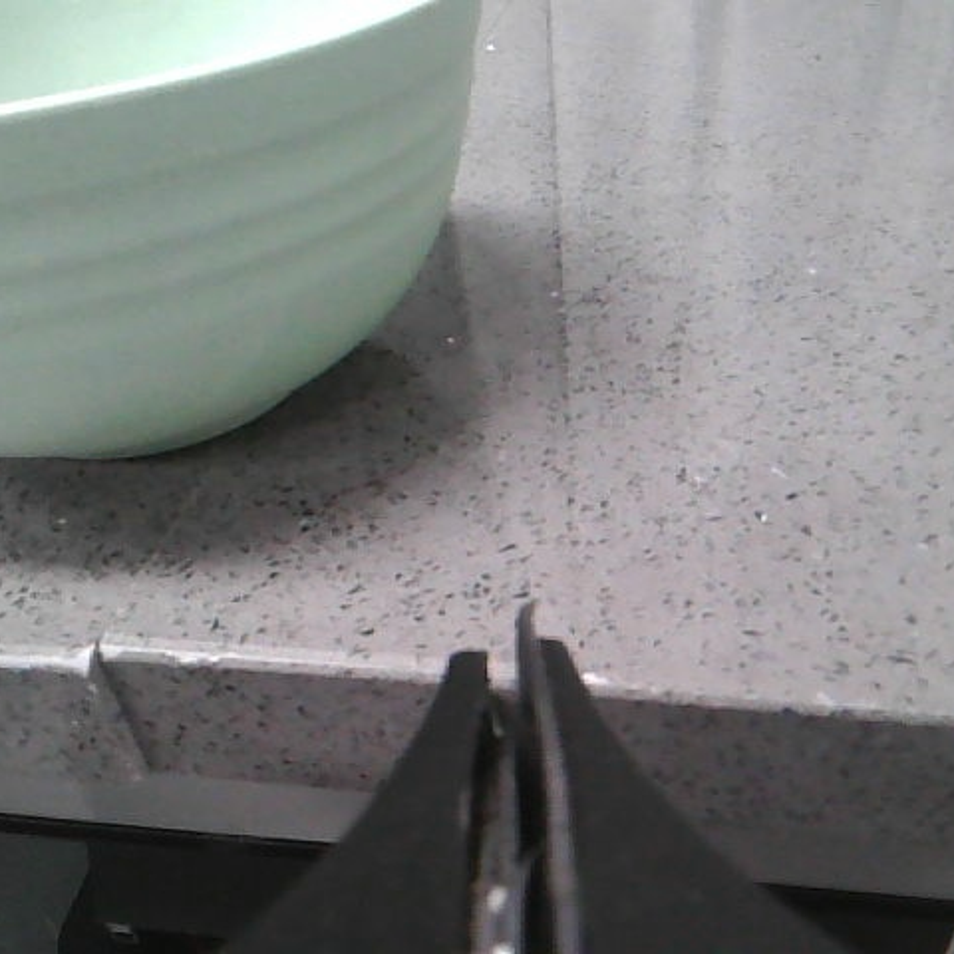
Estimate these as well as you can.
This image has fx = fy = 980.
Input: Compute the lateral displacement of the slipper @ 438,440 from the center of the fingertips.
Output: Not found
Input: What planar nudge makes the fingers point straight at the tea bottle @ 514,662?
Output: Not in frame
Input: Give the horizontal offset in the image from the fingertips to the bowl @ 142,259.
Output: Left 2.4 inches
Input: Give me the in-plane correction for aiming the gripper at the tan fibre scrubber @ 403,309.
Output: No tan fibre scrubber visible
